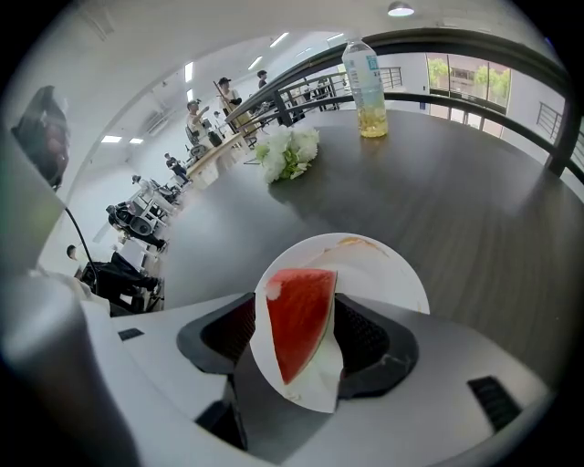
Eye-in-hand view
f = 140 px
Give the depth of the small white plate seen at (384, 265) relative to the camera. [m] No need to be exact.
roughly 0.11m
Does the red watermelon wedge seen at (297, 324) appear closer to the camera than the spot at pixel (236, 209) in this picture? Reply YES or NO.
YES
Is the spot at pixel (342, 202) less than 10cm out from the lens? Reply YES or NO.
NO
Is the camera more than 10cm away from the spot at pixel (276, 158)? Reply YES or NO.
YES
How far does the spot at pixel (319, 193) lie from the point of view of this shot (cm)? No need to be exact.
roughly 20cm
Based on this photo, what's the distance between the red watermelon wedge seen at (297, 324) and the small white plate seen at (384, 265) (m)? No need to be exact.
roughly 0.09m
